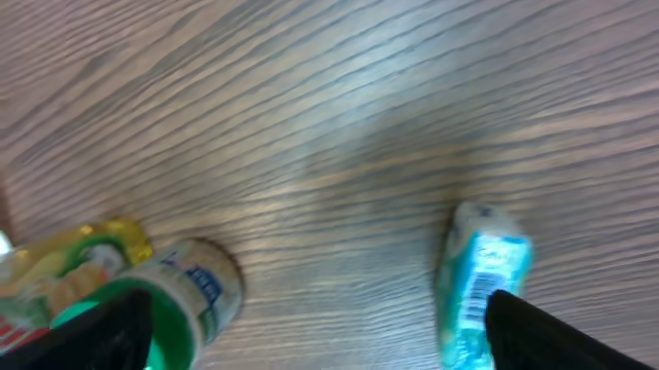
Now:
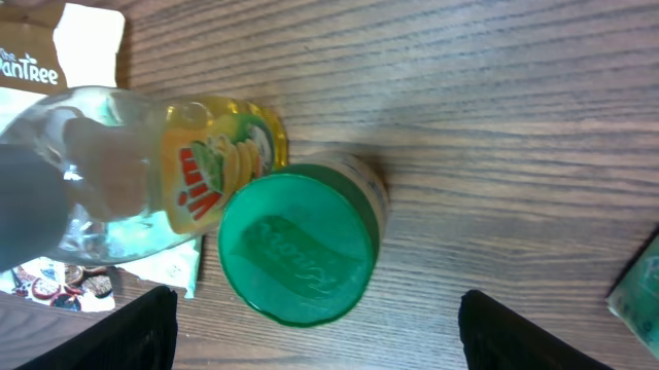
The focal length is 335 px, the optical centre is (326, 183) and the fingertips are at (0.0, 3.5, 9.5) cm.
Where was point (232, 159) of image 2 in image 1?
[59, 291]
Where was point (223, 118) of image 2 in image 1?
[47, 258]
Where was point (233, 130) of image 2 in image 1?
[59, 264]
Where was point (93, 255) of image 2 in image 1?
out of view
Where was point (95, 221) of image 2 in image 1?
out of view
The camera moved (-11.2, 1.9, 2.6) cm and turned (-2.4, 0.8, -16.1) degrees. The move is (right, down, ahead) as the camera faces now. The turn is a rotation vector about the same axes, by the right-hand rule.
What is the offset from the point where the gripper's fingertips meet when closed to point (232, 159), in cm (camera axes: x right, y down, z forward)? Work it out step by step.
Same point in image 1: (59, 291)
Lens distortion: small
With the camera's turn undone = (59, 291) rotated by (2.4, -0.8, 16.1) degrees = (36, 198)
Shift in x = 36 - 232 = -196 px
Pixels from centre = 36 - 326 = -290 px
Depth = (focal length * move right - pixels from centre * move ahead) / shift = (335 * (-11.2) - (-290) * 2.6) / (-196) = (-3752 - (-754)) / (-196) = -2998 / (-196) = 15.3 cm
Right of the camera = (x - centre x) * depth / focal length = (232 - 326) * 15.3 / 335 = -4.3 cm
Down from the camera = (y - centre y) * depth / focal length = (159 - 183) * 15.3 / 335 = -1.1 cm
From the fingertips = (right, down, depth) - fingertips = (-4.3, -1.1, 15.3) - (0.0, 3.5, 9.5) = (-4.3, -4.6, 5.8) cm
Between the fingers? no
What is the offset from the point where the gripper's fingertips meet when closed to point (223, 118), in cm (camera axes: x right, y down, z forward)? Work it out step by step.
Same point in image 1: (47, 258)
Lens distortion: small
With the camera's turn undone = (47, 258) rotated by (2.4, -0.8, 16.1) degrees = (32, 163)
Shift in x = 32 - 223 = -191 px
Pixels from centre = 32 - 326 = -294 px
Depth = (focal length * move right - pixels from centre * move ahead) / shift = (335 * (-11.2) - (-294) * 2.6) / (-191) = (-3752 - (-764.4)) / (-191) = -2987.6 / (-191) = 15.6 cm
Right of the camera = (x - centre x) * depth / focal length = (223 - 326) * 15.6 / 335 = -4.8 cm
Down from the camera = (y - centre y) * depth / focal length = (118 - 183) * 15.6 / 335 = -3.0 cm
From the fingertips = (right, down, depth) - fingertips = (-4.8, -3.0, 15.6) - (0.0, 3.5, 9.5) = (-4.8, -6.5, 6.1) cm
Between the fingers? no
